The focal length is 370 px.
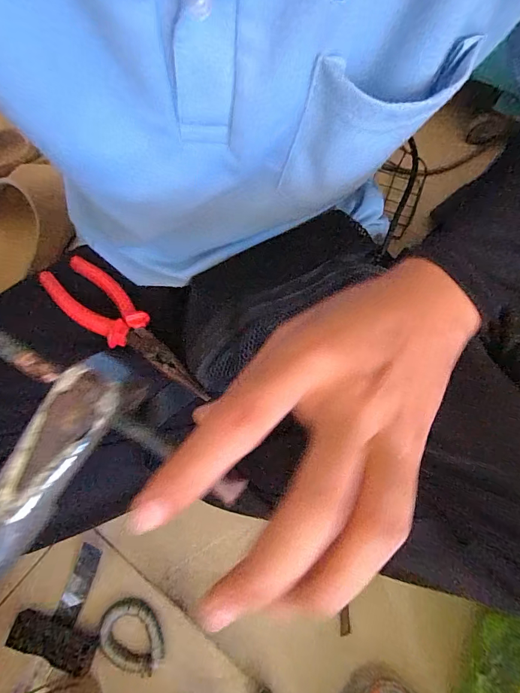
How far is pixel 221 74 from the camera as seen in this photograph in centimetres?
18.4

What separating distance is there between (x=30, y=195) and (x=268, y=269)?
0.365 m

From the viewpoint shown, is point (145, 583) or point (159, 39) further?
point (145, 583)

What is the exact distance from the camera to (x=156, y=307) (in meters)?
0.360

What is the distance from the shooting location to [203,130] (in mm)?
214

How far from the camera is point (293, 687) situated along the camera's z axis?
40.3cm

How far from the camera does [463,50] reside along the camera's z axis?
0.585ft

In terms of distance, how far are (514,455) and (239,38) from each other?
0.373 meters

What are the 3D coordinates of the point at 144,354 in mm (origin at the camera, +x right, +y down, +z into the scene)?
(-104, 7, 332)

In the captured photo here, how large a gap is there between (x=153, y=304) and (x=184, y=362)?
7.5cm

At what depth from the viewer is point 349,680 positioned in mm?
401

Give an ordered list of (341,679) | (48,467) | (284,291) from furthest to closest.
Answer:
1. (341,679)
2. (284,291)
3. (48,467)

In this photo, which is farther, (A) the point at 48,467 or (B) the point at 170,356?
(B) the point at 170,356

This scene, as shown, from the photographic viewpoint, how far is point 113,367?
32.9 centimetres

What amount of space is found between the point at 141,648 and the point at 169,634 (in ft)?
0.100

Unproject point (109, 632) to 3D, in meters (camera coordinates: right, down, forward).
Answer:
(-0.162, 0.308, 0.398)

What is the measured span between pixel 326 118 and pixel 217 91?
0.059 metres

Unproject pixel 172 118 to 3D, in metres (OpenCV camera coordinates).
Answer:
(-0.049, -0.127, 0.206)

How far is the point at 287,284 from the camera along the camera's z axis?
1.032 feet

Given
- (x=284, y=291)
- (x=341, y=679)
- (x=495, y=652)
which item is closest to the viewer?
(x=284, y=291)

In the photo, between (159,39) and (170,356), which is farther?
(170,356)

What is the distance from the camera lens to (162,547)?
1.437 feet

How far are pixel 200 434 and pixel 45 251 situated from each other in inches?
19.75
